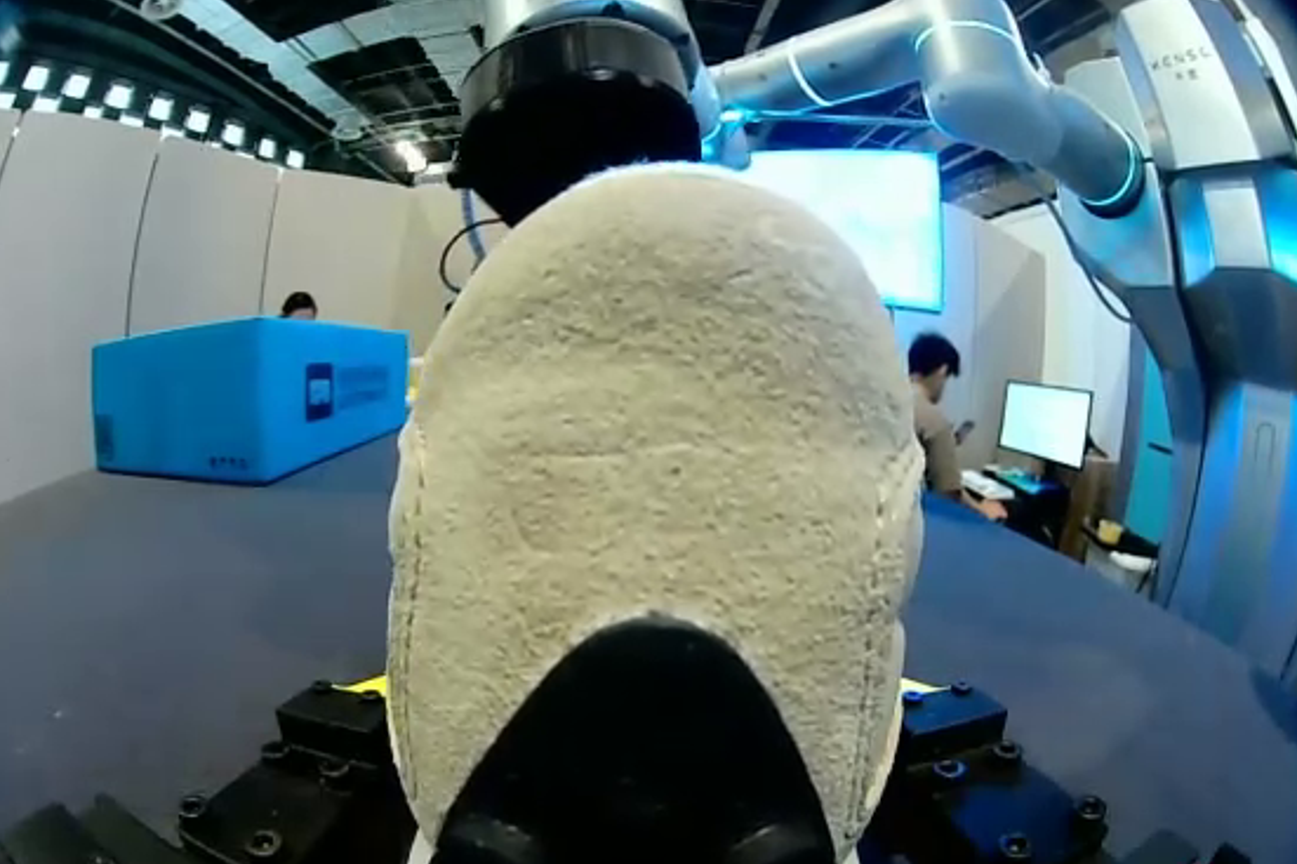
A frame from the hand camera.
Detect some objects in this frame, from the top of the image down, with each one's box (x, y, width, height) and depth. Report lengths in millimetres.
- large display screen: [746, 151, 198, 160], 1524 mm
- computer monitor: [998, 381, 94, 87], 1870 mm

